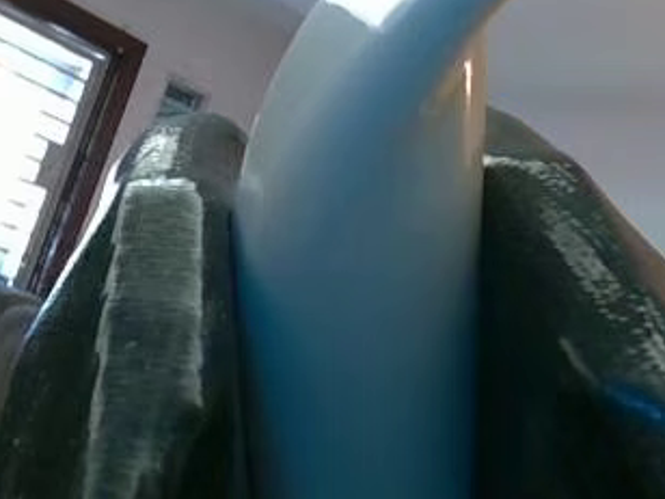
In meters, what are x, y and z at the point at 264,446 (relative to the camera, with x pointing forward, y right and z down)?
(0.071, -0.006, 0.015)

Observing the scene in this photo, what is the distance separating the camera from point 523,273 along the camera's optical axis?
6.5 cm

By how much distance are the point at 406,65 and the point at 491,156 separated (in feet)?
0.045

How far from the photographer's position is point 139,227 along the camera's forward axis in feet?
0.210

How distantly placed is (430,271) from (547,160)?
0.016 meters

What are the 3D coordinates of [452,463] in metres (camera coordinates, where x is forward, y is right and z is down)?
(0.074, 0.009, 0.017)

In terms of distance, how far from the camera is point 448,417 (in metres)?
0.072

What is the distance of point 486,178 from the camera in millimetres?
70

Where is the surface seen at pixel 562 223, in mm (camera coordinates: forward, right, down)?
(66, 16, -2)

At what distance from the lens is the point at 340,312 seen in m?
0.066

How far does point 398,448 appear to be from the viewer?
0.071m

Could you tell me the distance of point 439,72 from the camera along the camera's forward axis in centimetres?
6.3

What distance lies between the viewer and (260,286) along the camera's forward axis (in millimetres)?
67

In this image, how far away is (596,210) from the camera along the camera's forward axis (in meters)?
0.068
